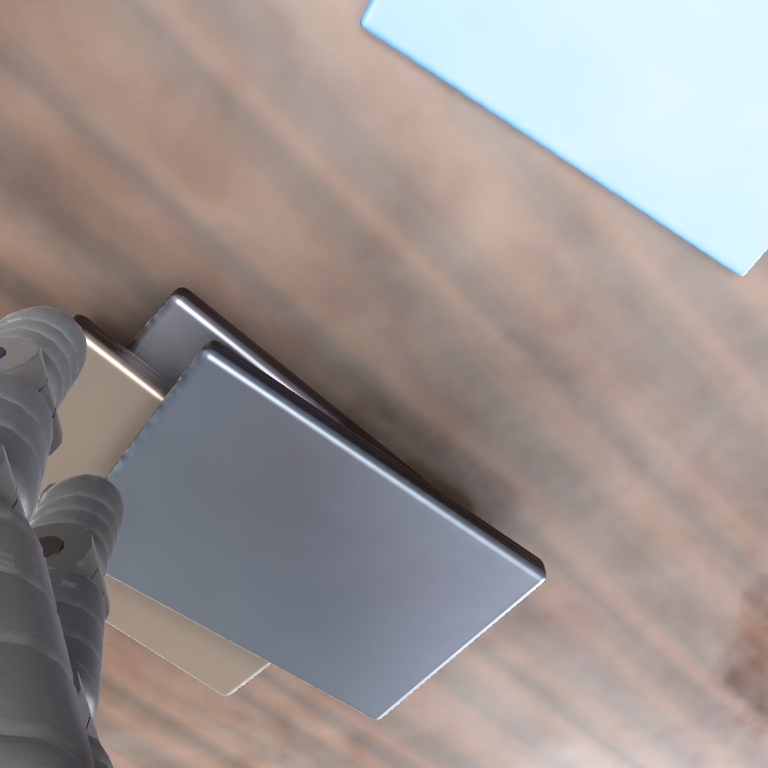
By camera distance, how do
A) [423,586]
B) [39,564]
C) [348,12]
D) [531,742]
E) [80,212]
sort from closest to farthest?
[39,564] → [348,12] → [80,212] → [423,586] → [531,742]

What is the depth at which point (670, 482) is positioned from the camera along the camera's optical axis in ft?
0.801

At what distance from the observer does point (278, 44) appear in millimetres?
183

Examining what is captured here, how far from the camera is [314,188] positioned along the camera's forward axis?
0.200 metres

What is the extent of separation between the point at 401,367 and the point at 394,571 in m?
0.065

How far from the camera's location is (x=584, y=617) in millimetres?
273

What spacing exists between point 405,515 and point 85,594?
11.3 centimetres

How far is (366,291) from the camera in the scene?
0.702ft

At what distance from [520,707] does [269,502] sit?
0.159 metres

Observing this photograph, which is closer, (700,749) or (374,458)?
(374,458)

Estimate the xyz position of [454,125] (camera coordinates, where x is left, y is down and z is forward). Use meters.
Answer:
(-0.019, -0.070, 0.192)

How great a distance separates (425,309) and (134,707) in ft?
0.709

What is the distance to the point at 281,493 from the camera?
0.212m

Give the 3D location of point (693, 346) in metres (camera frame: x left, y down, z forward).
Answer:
(-0.096, -0.012, 0.221)

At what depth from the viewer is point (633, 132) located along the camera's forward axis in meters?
0.189

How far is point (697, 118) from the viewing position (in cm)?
18.7

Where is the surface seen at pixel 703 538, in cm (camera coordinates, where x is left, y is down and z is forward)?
(-11.5, 5.6, 25.5)

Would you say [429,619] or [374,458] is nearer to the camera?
[374,458]

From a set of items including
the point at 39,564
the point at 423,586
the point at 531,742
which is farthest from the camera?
the point at 531,742

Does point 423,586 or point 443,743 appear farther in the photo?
point 443,743

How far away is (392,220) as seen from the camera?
0.669ft

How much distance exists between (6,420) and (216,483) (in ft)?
0.396

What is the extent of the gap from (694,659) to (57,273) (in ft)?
0.895
